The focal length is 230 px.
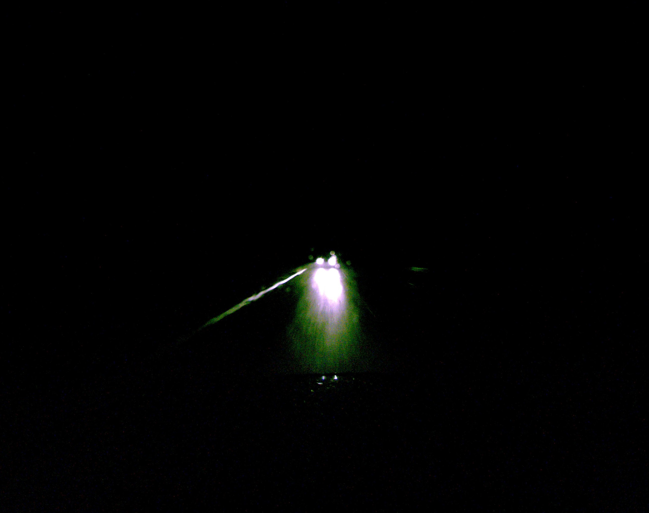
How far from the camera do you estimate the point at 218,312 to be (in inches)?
251

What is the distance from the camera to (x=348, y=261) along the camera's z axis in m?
41.2

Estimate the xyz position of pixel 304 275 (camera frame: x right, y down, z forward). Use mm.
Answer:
(-1727, 1359, 18454)

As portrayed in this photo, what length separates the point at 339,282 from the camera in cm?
1383

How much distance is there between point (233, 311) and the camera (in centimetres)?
671

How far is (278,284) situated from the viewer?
41.1 feet

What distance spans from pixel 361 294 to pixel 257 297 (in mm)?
4190

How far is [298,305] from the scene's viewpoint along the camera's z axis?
7785 mm

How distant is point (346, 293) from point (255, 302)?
3.81 meters

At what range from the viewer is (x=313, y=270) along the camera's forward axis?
76.9 feet

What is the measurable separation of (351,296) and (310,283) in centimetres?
491

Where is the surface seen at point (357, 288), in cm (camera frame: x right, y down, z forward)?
(160, 146, 1138)

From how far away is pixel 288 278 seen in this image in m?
15.4

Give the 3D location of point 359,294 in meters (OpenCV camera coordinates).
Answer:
(1.43, 1.50, 9.54)

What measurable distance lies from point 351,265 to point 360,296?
849 inches

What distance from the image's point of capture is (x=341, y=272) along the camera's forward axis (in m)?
20.1
